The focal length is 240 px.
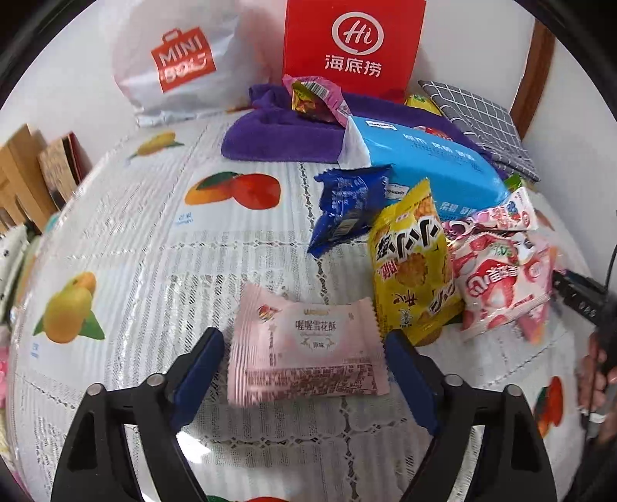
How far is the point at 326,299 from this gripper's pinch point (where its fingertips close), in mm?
22

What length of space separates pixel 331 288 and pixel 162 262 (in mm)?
114

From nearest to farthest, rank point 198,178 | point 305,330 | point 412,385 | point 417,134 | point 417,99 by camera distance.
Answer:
1. point 412,385
2. point 305,330
3. point 417,134
4. point 198,178
5. point 417,99

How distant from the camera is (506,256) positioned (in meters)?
0.121

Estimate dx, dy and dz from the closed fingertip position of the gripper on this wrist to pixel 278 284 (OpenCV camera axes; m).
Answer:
(-0.015, -0.025, 0.010)

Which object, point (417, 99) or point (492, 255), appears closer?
point (492, 255)

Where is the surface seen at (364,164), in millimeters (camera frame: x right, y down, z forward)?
(41, -70, 146)

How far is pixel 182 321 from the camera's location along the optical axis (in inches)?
4.74

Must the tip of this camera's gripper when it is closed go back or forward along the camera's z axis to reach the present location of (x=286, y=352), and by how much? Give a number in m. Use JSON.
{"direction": "back", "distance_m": 0.033}

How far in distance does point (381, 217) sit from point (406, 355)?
8.1 cm

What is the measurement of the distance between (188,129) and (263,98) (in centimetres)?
11.5

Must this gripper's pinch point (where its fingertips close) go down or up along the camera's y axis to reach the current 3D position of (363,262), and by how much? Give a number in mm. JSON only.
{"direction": "up", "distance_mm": 39}

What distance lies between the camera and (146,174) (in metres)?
0.201

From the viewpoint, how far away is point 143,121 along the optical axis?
0.281m

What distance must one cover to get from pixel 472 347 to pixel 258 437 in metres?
0.139

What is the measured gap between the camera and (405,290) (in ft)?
0.374

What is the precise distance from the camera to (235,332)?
106 millimetres

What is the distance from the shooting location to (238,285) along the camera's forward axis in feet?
0.452

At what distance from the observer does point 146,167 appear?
8.26 inches

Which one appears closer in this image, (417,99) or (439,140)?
(439,140)

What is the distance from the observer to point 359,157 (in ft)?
0.510

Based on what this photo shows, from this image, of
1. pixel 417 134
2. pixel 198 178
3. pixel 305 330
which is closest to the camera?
pixel 305 330

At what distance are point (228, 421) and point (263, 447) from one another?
21mm

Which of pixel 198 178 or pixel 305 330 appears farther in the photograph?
pixel 198 178

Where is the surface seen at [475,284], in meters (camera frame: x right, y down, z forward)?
(0.113, 0.011, 0.127)

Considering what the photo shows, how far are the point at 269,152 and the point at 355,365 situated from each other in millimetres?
200

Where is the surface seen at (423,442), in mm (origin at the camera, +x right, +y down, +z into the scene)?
(64, 93, 90)
